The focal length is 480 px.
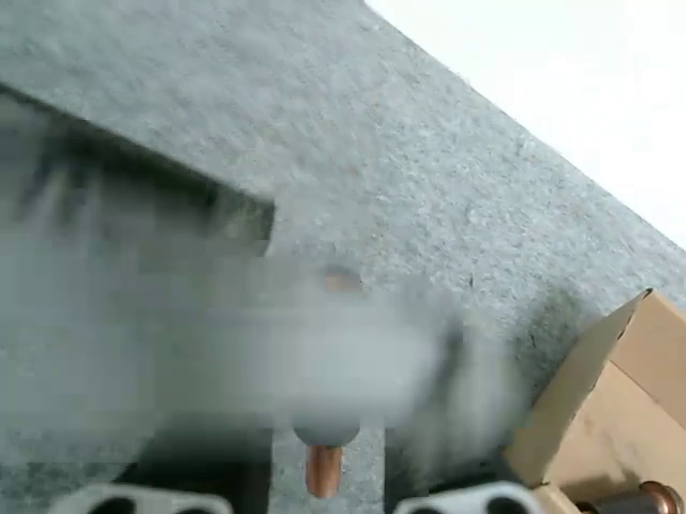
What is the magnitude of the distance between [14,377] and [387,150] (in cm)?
24.3

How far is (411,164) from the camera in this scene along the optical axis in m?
0.329

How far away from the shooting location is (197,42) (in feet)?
1.049

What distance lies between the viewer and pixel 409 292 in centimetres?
25.6

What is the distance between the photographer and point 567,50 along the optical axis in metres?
0.380

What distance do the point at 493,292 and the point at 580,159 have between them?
201 millimetres

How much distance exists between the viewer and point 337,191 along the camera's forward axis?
0.283m

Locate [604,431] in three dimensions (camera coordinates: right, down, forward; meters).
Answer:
(0.127, 0.089, 0.249)

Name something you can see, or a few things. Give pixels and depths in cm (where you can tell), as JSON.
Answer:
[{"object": "box", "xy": [616, 402], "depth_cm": 26.4}, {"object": "copper shaft", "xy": [323, 467]}]

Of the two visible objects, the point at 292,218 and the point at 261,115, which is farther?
the point at 261,115

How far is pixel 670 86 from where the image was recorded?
1.164ft

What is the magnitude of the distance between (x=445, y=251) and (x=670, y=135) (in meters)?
0.223

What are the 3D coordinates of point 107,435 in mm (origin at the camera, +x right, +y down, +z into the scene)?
(-82, 59, 160)

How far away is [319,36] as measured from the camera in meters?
0.389

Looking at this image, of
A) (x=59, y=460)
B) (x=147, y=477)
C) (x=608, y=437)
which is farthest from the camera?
(x=608, y=437)

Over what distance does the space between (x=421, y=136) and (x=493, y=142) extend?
7.2 centimetres

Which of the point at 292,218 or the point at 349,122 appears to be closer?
the point at 292,218

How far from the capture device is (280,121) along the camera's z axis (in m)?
0.302
